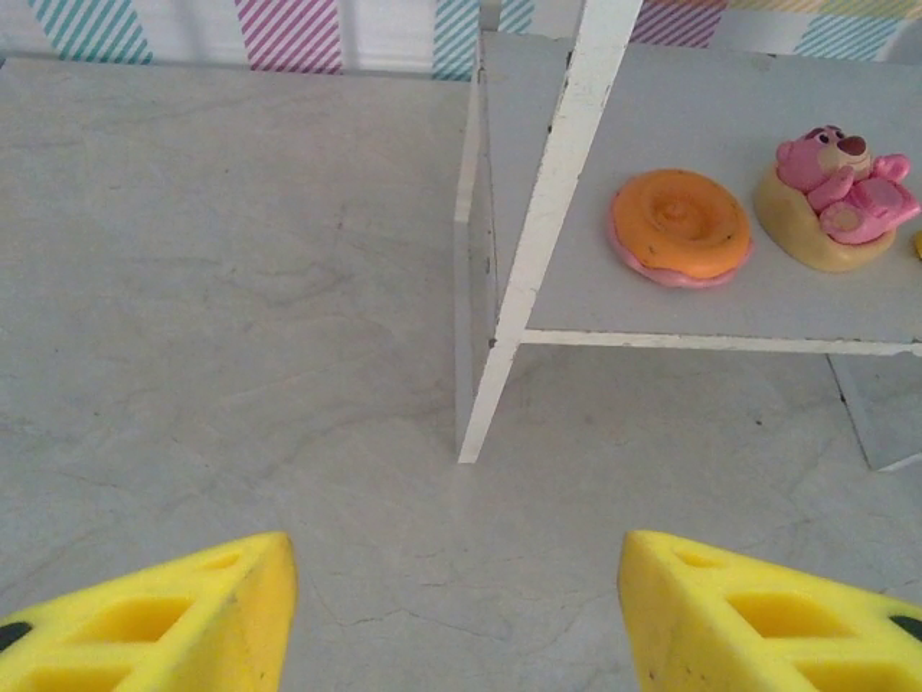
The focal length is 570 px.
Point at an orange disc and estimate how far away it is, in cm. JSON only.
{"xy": [680, 227], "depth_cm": 23.5}
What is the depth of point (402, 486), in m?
0.351
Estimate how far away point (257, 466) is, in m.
0.349
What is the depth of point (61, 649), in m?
0.058
